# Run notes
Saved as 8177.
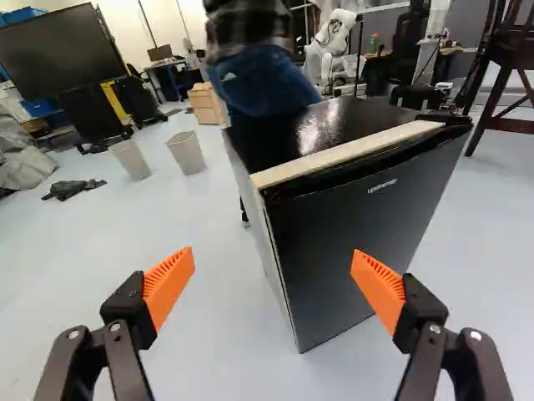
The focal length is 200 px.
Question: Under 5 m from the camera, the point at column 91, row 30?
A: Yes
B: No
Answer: A: Yes

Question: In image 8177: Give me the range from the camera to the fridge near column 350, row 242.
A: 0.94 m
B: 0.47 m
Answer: B: 0.47 m

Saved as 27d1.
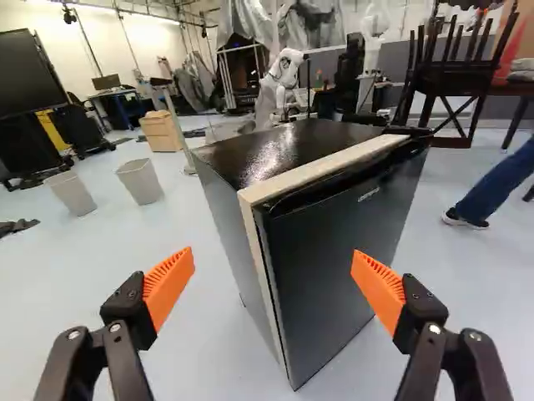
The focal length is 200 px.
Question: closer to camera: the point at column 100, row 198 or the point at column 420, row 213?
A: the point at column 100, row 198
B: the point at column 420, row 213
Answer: B: the point at column 420, row 213

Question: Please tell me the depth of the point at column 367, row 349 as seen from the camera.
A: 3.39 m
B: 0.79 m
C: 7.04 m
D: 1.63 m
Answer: B: 0.79 m

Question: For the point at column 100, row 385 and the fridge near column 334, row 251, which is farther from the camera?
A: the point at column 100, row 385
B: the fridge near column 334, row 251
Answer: A: the point at column 100, row 385

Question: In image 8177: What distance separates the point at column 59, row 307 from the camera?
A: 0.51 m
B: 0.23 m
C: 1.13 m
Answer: C: 1.13 m

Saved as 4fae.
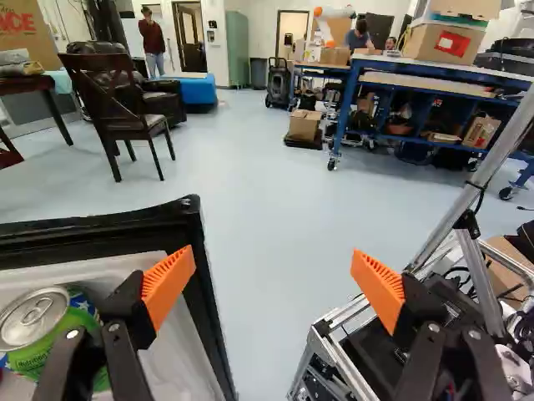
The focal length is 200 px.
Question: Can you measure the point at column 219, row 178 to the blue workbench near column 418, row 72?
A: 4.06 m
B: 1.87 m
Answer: B: 1.87 m

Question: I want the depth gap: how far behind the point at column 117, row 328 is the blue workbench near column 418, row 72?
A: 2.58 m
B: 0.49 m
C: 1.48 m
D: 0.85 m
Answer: C: 1.48 m

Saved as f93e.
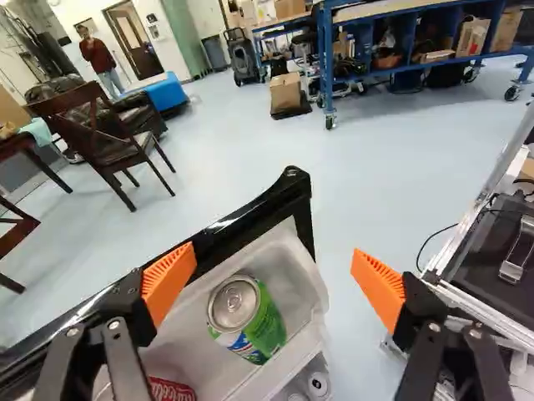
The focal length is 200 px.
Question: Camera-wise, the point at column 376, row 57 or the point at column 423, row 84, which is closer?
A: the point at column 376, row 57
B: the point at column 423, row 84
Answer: A: the point at column 376, row 57

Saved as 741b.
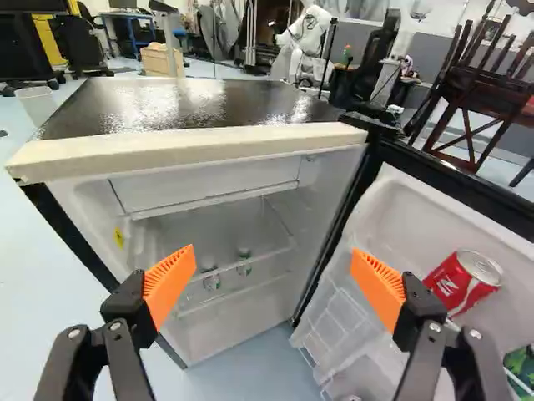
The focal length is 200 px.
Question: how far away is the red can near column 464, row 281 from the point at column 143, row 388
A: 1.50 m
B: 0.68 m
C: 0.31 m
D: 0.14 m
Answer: C: 0.31 m

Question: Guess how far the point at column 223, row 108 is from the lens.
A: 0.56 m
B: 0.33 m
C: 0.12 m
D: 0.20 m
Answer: B: 0.33 m

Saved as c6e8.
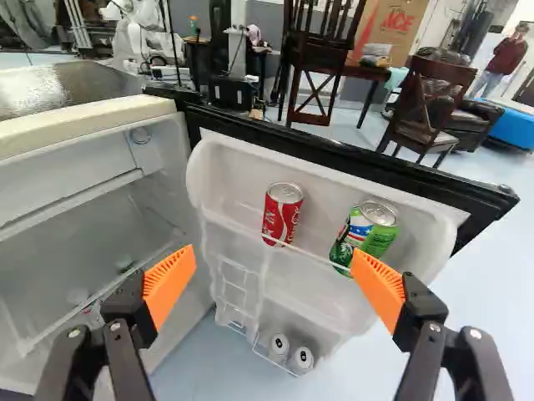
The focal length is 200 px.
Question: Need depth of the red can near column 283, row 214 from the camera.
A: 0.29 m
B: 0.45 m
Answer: A: 0.29 m

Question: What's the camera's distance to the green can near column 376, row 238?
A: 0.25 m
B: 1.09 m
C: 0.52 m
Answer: A: 0.25 m

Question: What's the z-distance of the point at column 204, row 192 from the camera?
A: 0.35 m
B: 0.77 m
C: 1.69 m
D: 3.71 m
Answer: A: 0.35 m

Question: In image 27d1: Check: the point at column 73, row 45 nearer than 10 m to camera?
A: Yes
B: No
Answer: A: Yes

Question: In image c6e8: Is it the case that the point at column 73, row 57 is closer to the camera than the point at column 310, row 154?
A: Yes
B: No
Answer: B: No

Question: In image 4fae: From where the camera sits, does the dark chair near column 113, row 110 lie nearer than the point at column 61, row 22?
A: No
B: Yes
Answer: B: Yes

